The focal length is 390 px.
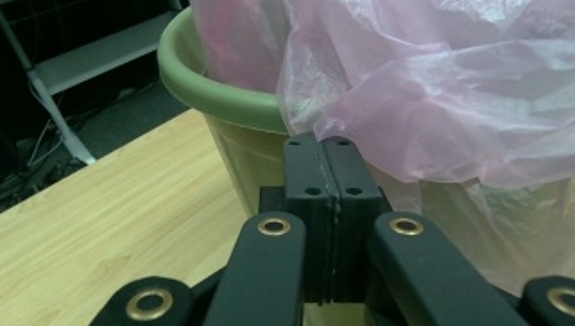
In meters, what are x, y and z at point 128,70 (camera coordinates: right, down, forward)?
(-0.867, -0.503, 2.092)

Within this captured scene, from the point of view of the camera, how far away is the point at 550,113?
0.347ft

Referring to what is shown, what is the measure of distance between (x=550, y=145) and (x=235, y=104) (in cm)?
9.3

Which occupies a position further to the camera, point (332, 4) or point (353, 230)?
point (332, 4)

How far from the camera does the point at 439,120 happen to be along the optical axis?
10.6 cm

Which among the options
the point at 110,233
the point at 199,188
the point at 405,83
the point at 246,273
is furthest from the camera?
the point at 199,188

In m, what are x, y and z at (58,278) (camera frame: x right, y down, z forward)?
(-0.200, 0.101, 0.334)

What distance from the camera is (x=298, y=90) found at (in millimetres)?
126

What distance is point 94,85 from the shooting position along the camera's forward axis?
6.509 ft

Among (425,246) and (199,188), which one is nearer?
(425,246)

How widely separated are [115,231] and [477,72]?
1.158 ft

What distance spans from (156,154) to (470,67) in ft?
1.36

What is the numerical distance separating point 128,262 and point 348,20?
298mm

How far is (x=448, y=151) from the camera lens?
106mm

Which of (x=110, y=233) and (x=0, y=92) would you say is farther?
(x=0, y=92)

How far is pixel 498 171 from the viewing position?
102 mm

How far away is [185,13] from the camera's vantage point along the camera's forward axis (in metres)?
0.21

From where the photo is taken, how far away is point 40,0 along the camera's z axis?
1.62 meters

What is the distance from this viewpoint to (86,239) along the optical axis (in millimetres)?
370

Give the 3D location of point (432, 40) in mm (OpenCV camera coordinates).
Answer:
(47, -40, 125)

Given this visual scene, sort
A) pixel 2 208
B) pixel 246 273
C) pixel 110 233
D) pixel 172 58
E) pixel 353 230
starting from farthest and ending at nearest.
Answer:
pixel 2 208
pixel 110 233
pixel 172 58
pixel 353 230
pixel 246 273

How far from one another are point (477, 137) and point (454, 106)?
0.40 inches
